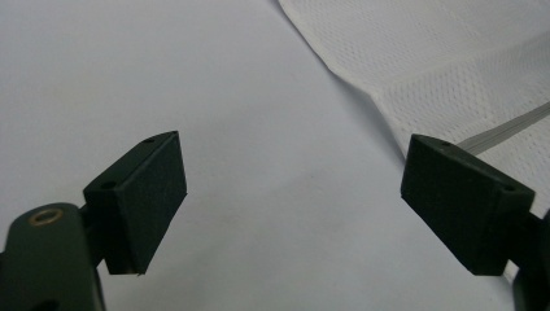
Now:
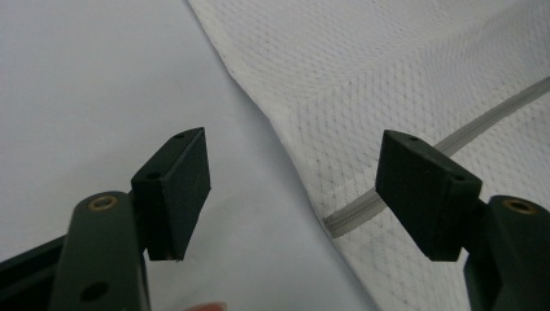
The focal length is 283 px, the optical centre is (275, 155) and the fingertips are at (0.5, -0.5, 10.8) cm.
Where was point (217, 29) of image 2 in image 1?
[316, 41]
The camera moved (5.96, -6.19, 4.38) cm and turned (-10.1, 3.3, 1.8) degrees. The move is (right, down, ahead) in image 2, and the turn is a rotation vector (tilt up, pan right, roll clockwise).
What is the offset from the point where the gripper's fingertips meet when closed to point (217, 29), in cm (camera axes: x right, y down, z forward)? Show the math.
Match in image 1: (316, 41)
Lens distortion: small
With the camera's turn undone = (316, 41) rotated by (10.1, -3.3, -1.8) degrees = (298, -22)
Parallax in x = 298 - 217 = 81 px
Pixels from centre = 298 - 275 = 23 px
Depth = (focal length * move right - pixels from centre * move ahead) / parallax = (283 * 5.96 - 23 * 4.38) / 81 = (1686.68 - 100.74) / 81 = 1585.94 / 81 = 19.6 cm
Right of the camera ≈ -4.0 cm
Down from the camera ≈ -8.9 cm
From the fingertips = (right, down, depth) - fingertips = (-4.0, -8.9, 19.6) - (0.5, -0.5, 10.8) = (-4.5, -8.4, 8.8) cm
If I closed now, would that point be between the fingertips? no
